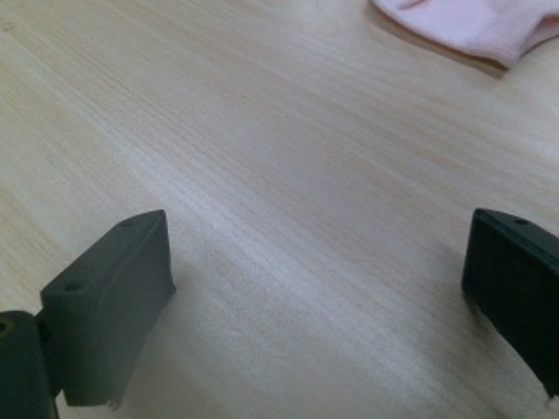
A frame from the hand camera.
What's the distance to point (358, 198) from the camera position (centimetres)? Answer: Somewhere near 11.5 centimetres.
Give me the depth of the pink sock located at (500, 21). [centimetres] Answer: 15.5 centimetres, roughly.
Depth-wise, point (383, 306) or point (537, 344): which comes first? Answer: Point (537, 344) is closest.
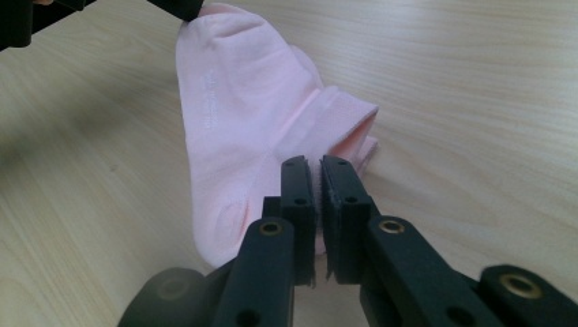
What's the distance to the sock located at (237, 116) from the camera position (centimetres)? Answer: Somewhere near 16.3 centimetres.
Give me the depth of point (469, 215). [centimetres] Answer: 12.9 centimetres, roughly.
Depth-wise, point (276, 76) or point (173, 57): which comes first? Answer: Point (276, 76) is closest.
